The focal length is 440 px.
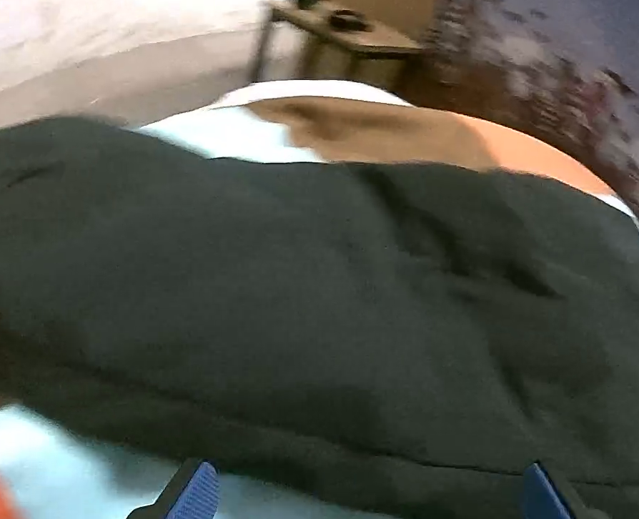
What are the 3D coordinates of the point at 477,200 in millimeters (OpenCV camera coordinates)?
(81, -33, 220)

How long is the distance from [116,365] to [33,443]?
4.9 centimetres

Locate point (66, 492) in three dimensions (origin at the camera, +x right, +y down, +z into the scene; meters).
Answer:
(-0.101, 0.083, 0.132)

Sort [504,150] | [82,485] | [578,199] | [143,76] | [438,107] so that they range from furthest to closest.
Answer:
[143,76] → [438,107] → [504,150] → [578,199] → [82,485]

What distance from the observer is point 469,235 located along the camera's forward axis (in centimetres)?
21.7

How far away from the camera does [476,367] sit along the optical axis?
7.62 inches

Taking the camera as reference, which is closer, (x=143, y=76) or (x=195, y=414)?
(x=195, y=414)

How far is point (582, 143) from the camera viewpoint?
78.1 centimetres

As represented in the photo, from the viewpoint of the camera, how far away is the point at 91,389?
14.4cm

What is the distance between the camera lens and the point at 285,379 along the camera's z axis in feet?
0.54

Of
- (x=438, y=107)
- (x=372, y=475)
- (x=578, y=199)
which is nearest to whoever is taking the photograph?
(x=372, y=475)

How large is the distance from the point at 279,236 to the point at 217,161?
0.195 ft

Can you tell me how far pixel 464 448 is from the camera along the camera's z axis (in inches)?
6.86

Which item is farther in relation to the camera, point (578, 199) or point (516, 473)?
point (578, 199)

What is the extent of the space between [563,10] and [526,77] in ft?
0.60

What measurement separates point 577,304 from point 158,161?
225 mm

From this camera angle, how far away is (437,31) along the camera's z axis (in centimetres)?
95.1

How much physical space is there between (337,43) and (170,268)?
82.8cm

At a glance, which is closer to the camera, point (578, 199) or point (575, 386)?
point (575, 386)

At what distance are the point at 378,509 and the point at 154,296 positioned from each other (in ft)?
0.42

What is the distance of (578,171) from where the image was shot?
38.7 cm

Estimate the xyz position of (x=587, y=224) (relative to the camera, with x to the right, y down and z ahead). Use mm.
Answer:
(157, -27, 228)

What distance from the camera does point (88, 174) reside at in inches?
7.15
